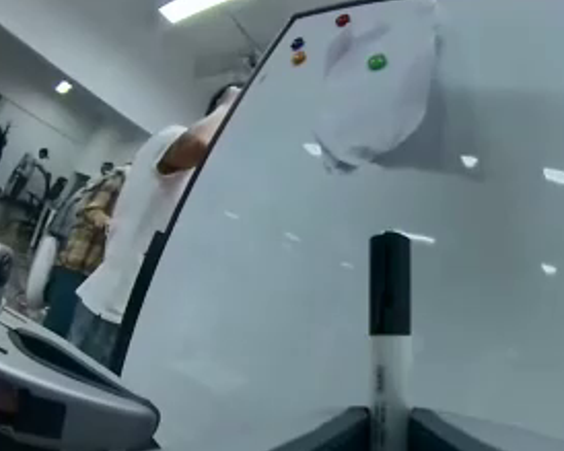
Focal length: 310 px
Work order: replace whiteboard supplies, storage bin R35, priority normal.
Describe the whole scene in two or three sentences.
A gripper holds a marker with a black cap upright in front of a large whiteboard. Colorful magnets and a white sheet or cloth are on the upper part of the board. At the left, people stand beside the board in a room with ceiling lights and assorted equipment.
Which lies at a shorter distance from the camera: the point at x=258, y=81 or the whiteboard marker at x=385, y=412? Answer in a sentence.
The whiteboard marker at x=385, y=412 is nearer.
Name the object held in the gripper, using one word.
Marker
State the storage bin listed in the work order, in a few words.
Storage bin R35
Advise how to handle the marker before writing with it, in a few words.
Hold the barrel firmly and remove the cap.
